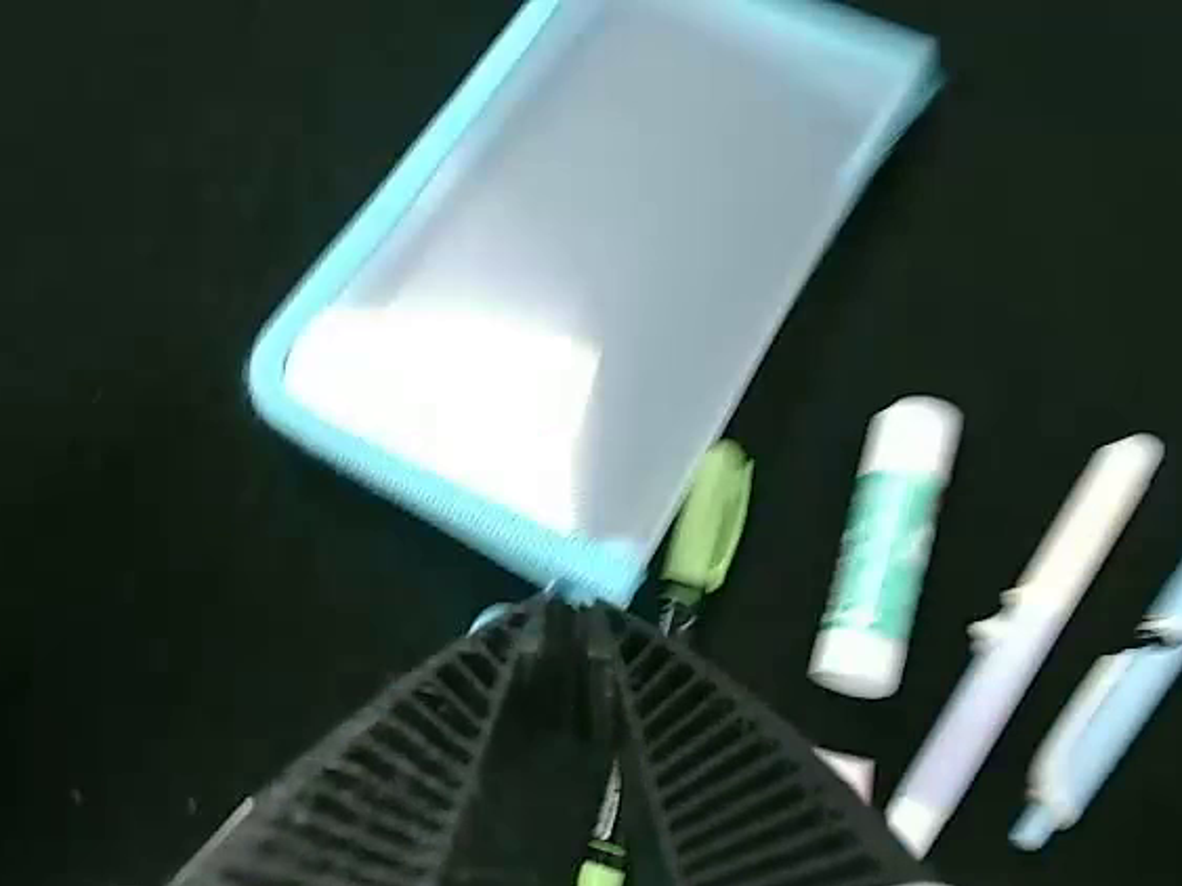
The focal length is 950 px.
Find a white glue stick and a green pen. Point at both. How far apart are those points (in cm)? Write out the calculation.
White glue stick: pixel (912, 435), depth ≈ 26.9 cm
Green pen: pixel (710, 523), depth ≈ 26.2 cm
Gap in the image plane ≈ 6.2 cm
Depth gap = 26.9 - 26.2 = 0.7 cm
Total distance = sqrt(gap in the image plane^2 + depth gap^2) = sqrt(6.2^2 + 0.7^2) = 6.2 cm
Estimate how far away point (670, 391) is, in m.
0.28
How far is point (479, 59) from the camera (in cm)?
32.2
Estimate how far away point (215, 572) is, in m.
0.25
